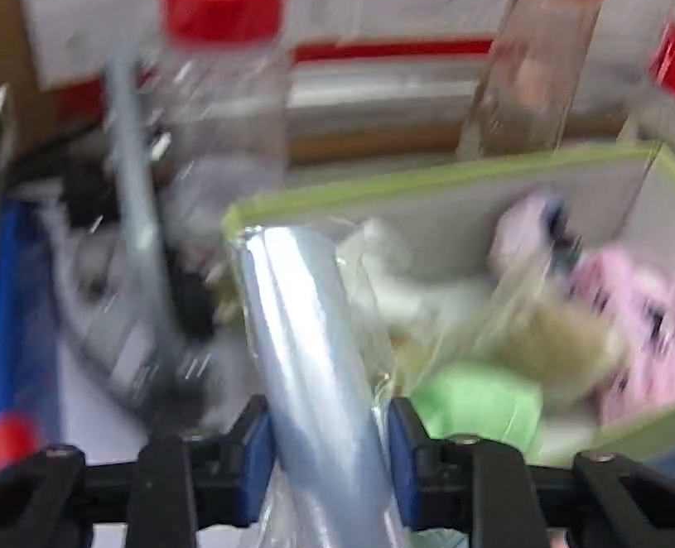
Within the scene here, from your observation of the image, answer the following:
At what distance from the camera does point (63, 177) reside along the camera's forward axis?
0.372 metres

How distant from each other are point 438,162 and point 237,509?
367mm

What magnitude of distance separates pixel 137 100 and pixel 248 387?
158 mm

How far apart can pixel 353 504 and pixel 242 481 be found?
0.037 m

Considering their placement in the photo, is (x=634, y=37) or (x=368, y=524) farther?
(x=634, y=37)

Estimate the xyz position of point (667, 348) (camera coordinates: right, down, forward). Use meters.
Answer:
(0.186, 0.043, 0.312)

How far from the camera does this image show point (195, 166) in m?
0.297

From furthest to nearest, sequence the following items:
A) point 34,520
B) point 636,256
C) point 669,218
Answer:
point 636,256 > point 669,218 > point 34,520

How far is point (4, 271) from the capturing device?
0.846 feet

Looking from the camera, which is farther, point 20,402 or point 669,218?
point 669,218

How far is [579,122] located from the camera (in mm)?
447

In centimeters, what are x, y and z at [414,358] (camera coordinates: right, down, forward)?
(3.1, 3.4, 24.8)

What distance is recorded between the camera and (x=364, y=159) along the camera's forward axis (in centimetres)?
41.9

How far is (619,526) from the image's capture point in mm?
72

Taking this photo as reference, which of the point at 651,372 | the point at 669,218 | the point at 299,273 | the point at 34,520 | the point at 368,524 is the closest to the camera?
the point at 34,520

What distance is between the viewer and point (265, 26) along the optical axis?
0.249 meters

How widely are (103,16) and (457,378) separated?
10.88 inches

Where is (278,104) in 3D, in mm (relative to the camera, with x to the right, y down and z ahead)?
(-29, -82, 291)

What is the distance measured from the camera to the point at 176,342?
25.8 centimetres

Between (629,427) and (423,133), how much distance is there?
0.252 metres

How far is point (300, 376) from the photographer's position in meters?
0.140

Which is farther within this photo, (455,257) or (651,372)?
(455,257)

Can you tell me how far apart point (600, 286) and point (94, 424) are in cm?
28.9
